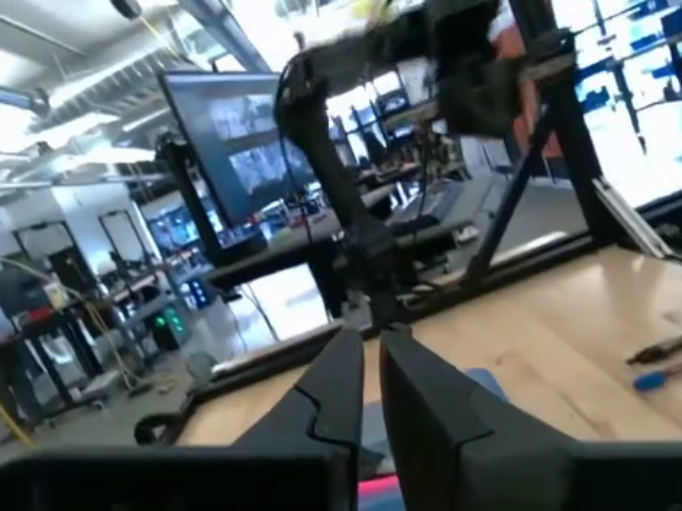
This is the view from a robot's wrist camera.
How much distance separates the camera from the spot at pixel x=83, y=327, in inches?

Its depth is about 168.4 in.

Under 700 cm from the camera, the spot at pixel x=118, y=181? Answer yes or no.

Yes.

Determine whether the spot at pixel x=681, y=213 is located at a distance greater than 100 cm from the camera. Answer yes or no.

No.

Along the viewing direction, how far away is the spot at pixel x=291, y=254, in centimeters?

I'd estimate 127.7 cm.

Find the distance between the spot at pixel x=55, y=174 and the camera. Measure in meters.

5.049 m or so.

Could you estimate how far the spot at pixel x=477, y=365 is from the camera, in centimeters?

Close to 56.8 cm.

